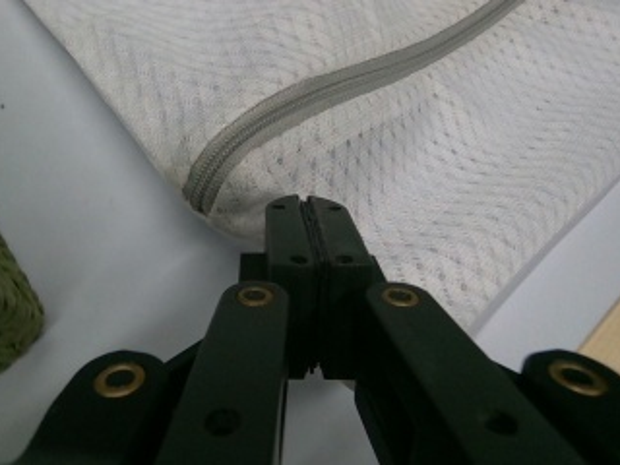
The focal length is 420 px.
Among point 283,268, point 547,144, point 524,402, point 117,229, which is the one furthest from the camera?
point 547,144

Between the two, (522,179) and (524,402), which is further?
(522,179)

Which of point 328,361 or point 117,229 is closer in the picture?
point 328,361

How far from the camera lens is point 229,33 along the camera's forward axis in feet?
0.50

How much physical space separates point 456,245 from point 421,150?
3.9 cm

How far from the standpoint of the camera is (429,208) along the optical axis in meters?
0.14

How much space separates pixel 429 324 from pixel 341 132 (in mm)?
83

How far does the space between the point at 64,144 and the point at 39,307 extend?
2.17 inches

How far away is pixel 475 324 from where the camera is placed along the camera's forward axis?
4.72 inches

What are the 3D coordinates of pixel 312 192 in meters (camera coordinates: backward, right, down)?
(-0.124, 0.001, -0.012)

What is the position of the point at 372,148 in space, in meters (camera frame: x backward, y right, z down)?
(-0.139, 0.020, -0.027)

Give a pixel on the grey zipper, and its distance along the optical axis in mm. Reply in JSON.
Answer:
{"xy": [330, 92], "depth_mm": 146}

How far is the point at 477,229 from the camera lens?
5.33 inches

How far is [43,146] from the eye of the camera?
12.6 cm

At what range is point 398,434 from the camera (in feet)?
0.22

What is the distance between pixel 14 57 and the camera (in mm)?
138

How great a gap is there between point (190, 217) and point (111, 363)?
0.06m

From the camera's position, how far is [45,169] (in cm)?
12.3
